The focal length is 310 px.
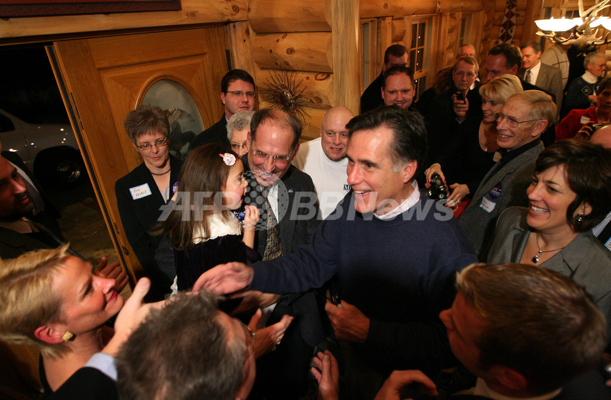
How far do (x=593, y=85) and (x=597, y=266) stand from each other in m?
4.94

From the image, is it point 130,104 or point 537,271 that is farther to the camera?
point 130,104

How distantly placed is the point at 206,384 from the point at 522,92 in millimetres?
2898

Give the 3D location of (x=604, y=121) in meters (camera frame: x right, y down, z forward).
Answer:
(3.11, -0.82, 3.23)

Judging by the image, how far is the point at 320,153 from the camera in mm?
2771

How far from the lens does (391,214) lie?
151 cm

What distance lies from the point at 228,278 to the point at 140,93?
224 centimetres

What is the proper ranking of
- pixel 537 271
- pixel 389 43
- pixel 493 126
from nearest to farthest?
pixel 537 271, pixel 493 126, pixel 389 43

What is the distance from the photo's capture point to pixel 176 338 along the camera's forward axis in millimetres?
815

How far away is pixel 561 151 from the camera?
1.59 m

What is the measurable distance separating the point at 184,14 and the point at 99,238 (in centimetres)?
380

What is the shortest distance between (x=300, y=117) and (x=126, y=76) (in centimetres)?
177

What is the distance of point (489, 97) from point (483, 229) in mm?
1332

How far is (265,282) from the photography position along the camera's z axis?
161cm

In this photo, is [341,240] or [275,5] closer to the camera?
[341,240]

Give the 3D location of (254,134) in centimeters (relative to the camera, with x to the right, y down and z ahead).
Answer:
(-36, -46, 217)

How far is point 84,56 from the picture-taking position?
2.47 metres

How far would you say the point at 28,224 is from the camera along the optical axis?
205 cm

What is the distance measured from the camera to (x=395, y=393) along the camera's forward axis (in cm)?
104

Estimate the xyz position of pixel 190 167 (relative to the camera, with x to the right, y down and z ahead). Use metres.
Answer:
(-0.66, -0.19, 1.77)

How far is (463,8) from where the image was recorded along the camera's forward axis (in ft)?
24.6

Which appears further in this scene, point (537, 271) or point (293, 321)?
point (293, 321)

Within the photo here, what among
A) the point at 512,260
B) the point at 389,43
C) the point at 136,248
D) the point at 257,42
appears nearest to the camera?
the point at 512,260
